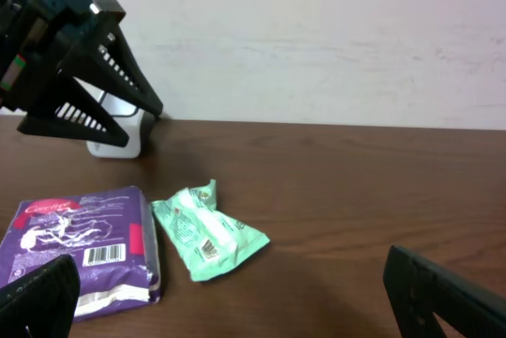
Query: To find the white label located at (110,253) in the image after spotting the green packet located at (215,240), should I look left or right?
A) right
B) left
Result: B
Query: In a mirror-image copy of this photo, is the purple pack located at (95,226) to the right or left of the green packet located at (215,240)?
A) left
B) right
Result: B
